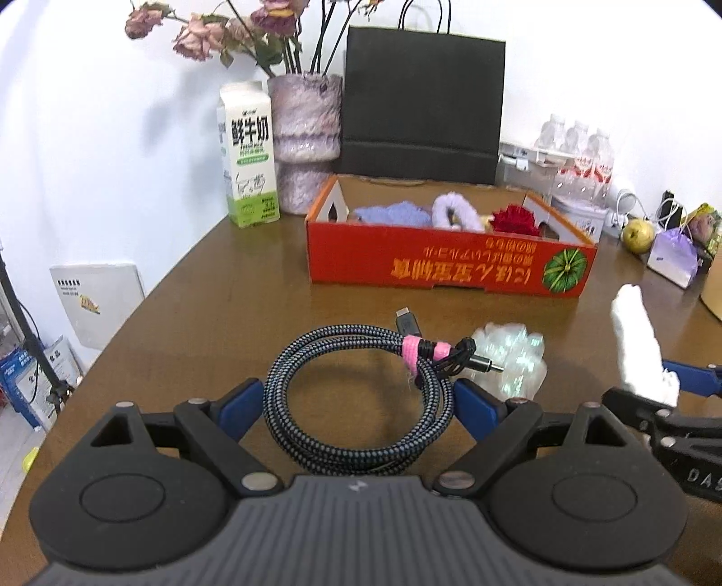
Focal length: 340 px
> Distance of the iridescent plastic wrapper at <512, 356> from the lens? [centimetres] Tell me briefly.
The range from the camera to the iridescent plastic wrapper at <512, 356> is 19.4 centimetres.
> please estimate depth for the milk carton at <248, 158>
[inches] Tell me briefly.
The range from the camera to the milk carton at <248, 158> is 17.9 inches.
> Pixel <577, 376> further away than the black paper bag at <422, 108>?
nope
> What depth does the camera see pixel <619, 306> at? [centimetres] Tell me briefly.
The range from the camera to pixel <619, 306> is 14.5 centimetres.
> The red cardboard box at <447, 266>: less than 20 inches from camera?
yep
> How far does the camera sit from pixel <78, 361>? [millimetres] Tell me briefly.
Looking through the camera, pixel <78, 361> is about 964 millimetres away.
